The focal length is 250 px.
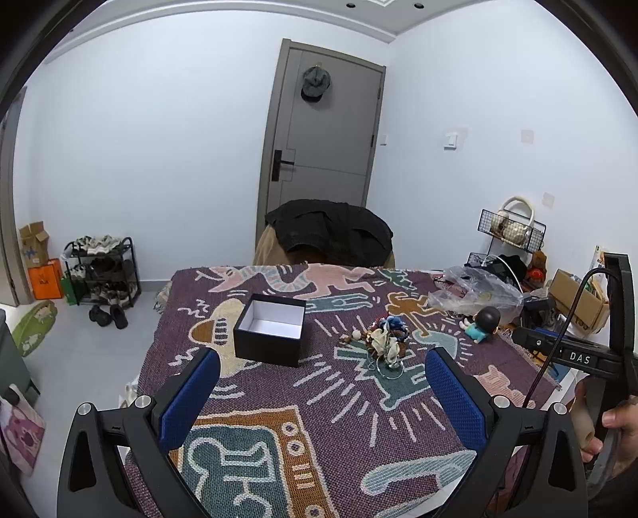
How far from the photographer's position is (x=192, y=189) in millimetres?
1498

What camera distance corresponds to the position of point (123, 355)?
41.86 inches

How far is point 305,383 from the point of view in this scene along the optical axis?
343mm

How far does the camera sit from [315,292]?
60.2 cm

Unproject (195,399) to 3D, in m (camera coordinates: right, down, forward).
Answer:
(-0.051, 0.050, 0.082)

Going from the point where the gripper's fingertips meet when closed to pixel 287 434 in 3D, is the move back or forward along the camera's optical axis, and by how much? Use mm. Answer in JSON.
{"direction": "forward", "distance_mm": 124}

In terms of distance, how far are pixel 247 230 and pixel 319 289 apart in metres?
1.349

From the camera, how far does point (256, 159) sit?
1.566 m

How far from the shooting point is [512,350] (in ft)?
1.462

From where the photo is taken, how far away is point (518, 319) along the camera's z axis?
48.8 centimetres

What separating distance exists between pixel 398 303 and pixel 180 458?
22.34 inches

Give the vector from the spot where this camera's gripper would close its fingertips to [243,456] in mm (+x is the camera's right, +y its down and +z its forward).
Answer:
(-89, 171, 87)

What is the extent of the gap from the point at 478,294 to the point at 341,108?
5.522 feet

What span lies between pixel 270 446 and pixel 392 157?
1.814 m

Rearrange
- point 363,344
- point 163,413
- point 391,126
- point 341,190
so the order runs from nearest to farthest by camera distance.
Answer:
point 163,413 < point 363,344 < point 391,126 < point 341,190

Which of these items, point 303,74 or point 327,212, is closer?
point 327,212

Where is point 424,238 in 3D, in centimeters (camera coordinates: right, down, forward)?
(61.4, -23.1, 135.4)

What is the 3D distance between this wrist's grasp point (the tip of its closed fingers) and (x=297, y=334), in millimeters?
322

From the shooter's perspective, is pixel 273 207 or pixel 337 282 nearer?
pixel 337 282

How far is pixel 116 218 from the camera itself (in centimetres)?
133.7

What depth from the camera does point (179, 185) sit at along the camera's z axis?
1.448 meters

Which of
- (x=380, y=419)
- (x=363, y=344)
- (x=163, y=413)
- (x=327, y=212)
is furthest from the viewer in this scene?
(x=327, y=212)

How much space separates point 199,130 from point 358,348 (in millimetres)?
1712

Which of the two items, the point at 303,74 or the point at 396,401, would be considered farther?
the point at 303,74

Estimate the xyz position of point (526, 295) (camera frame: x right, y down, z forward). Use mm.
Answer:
(581, 51, 516)

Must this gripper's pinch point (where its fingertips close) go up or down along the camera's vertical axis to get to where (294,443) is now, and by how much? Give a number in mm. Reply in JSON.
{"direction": "down", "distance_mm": 165}

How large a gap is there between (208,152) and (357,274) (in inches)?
56.23
